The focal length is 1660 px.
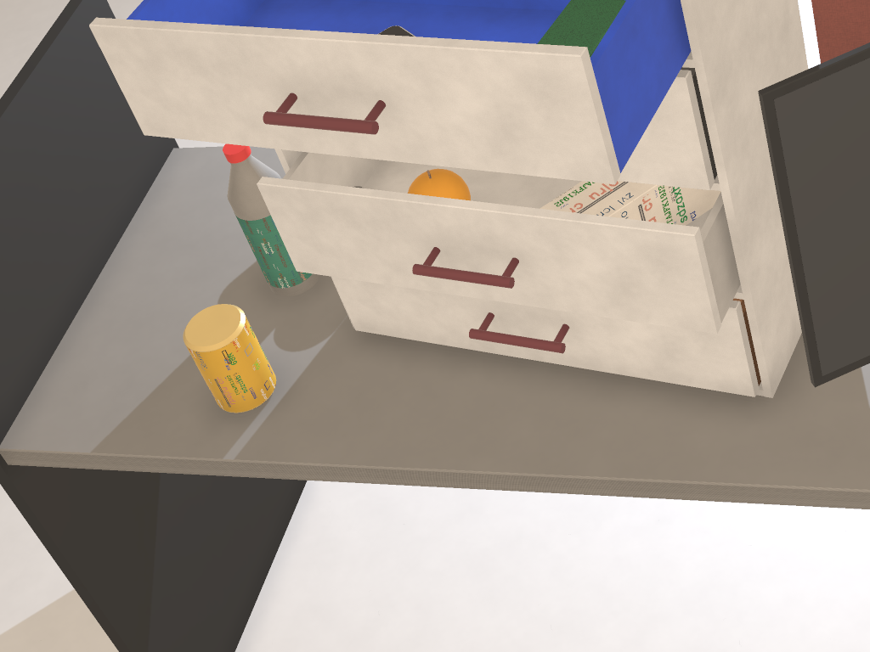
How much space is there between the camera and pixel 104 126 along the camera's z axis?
2165mm

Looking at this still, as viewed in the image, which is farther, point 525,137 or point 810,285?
point 810,285

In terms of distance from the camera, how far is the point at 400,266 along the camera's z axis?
1713 mm

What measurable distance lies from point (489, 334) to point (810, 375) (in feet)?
1.143

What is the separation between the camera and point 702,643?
2.274 m

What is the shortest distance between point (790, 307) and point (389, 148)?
0.512 meters

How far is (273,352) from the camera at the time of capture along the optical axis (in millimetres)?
1953

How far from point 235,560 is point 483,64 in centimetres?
137.0

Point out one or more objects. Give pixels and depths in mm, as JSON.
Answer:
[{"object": "bottle", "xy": [262, 223], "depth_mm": 1937}]

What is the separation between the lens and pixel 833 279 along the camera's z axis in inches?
59.25

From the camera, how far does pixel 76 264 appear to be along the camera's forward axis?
210.9cm

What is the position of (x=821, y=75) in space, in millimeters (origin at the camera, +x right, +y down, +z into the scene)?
(316, -205, 1358)

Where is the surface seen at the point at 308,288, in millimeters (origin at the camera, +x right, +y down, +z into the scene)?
(-154, -46, 2016)

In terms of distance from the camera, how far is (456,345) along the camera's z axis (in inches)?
73.01

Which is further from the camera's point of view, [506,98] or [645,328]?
[645,328]

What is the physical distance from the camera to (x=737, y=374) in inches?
65.67

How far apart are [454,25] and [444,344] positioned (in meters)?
0.438

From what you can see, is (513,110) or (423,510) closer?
(513,110)
